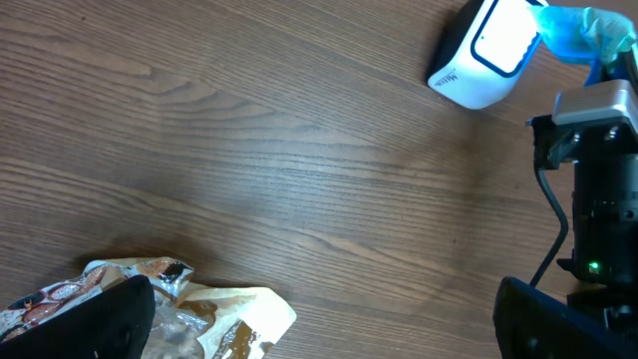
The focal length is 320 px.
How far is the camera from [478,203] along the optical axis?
44.5cm

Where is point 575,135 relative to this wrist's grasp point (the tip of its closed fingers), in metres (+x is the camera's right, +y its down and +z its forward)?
(0.189, -0.067, 0.142)

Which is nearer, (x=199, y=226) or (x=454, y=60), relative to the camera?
(x=199, y=226)

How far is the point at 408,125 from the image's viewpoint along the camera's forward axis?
41.5 cm

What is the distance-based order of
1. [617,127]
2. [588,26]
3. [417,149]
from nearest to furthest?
1. [617,127]
2. [588,26]
3. [417,149]

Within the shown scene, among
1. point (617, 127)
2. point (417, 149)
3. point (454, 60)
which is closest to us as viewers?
point (617, 127)

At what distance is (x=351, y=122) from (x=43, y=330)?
0.357m

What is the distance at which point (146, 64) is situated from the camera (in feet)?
1.073

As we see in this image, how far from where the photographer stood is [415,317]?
0.414 meters

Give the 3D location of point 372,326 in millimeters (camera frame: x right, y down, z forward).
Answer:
(63, 179, 396)

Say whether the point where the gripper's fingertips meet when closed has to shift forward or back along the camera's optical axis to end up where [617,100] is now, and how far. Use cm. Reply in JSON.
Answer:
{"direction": "forward", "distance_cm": 12.0}

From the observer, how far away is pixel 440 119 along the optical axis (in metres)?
0.429

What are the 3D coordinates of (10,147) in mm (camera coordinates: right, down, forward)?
(-285, -31, 294)

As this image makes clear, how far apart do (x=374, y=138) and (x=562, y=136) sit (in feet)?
0.652

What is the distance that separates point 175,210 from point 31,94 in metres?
0.168

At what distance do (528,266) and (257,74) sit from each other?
46.1 cm

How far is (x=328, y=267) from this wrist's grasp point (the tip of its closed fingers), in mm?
294

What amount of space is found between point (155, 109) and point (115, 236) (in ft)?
0.437

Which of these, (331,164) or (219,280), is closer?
(219,280)

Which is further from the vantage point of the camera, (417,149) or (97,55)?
(417,149)

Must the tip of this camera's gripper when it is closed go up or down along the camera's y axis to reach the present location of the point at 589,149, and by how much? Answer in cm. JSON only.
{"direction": "up", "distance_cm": 5.8}

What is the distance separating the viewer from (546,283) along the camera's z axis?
1.575 feet

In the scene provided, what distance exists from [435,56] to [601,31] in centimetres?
17.4

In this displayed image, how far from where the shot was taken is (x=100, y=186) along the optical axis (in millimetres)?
314

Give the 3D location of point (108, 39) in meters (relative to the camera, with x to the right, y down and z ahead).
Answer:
(-0.212, -0.140, 0.318)

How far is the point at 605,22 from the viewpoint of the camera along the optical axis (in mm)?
287

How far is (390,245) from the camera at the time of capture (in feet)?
1.327
